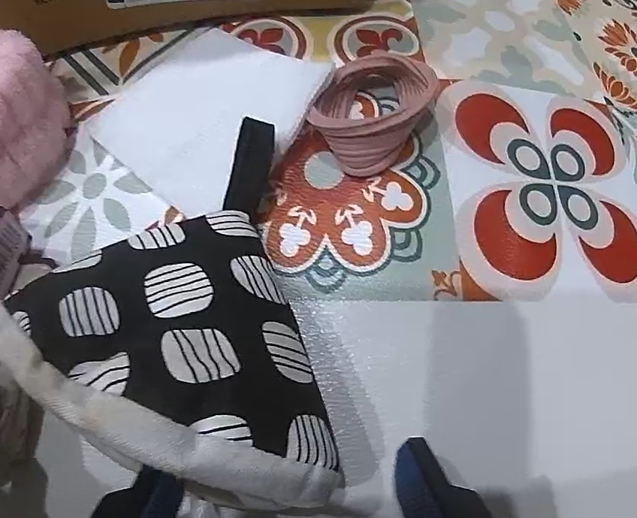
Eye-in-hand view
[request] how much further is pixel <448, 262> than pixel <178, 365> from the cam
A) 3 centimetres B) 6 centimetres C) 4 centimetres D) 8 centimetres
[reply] B
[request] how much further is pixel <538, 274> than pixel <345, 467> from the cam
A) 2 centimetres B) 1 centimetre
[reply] A
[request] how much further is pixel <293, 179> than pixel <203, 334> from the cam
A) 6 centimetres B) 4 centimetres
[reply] A
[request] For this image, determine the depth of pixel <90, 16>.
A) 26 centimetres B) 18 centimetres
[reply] B
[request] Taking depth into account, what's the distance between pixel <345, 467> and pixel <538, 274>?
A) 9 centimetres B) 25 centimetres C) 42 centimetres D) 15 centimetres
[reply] A
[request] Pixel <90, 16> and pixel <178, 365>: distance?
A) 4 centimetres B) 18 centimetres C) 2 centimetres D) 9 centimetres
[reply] B
